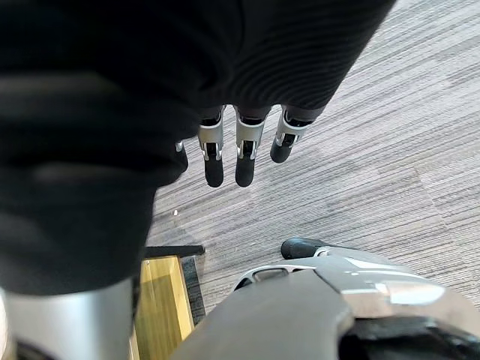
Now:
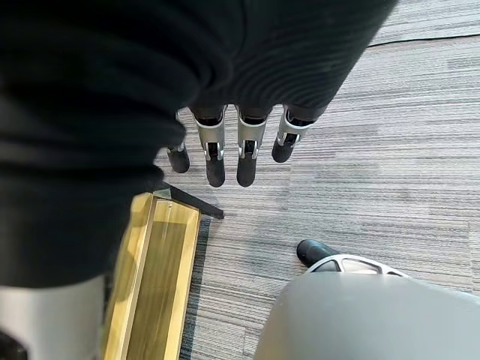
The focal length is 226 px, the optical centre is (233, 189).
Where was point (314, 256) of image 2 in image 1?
[299, 253]
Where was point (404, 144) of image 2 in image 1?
[332, 121]
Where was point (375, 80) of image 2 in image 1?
hidden
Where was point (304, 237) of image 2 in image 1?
[283, 238]
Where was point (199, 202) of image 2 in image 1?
[175, 248]
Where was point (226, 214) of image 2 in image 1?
[206, 247]
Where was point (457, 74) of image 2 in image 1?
hidden
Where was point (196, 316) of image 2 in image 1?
out of view
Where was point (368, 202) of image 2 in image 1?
[324, 183]
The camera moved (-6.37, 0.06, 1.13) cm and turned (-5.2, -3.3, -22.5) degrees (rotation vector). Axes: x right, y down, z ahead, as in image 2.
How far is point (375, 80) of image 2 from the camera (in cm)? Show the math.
Same point in image 1: hidden, so can't triangulate
Estimated depth ≈ 57.5 cm
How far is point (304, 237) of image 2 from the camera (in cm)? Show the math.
Same point in image 1: (283, 238)
Lens distortion: small
Without the rotation = (283, 238) rotated by (5.2, 3.3, 22.5) degrees = (277, 236)
Disparity in x = 277 - 304 = -27 px
Pixels from centre = 277 - 233 = 44 px
Depth = (focal length × move right - pixels from centre × move ahead) / disparity = (226 × (-6.37) - 44 × 1.13) / (-27) = (-1439.62 - 49.72) / (-27) = -1489.34 / (-27) = 55.2 cm
